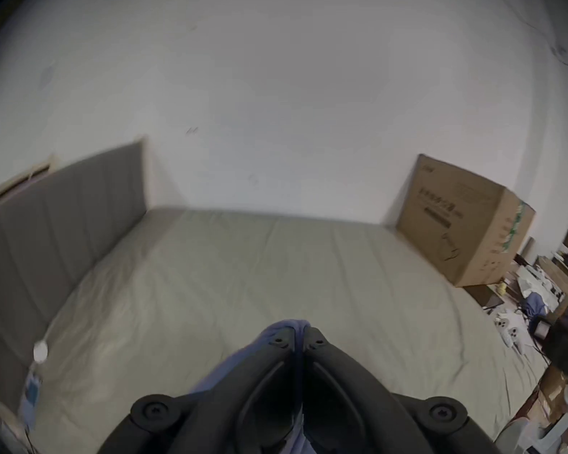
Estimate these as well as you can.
Pixel x=400, y=368 appears at a camera distance of 35.7 cm.
The range offset of pixel x=289, y=219 beyond pixel x=242, y=371 is 97.0 cm.
In this image, the depth of pixel x=387, y=90 is roughly 82.4 cm.
In the comparison between pixel x=342, y=294 and pixel x=209, y=363, the closer to the camera is pixel x=209, y=363.
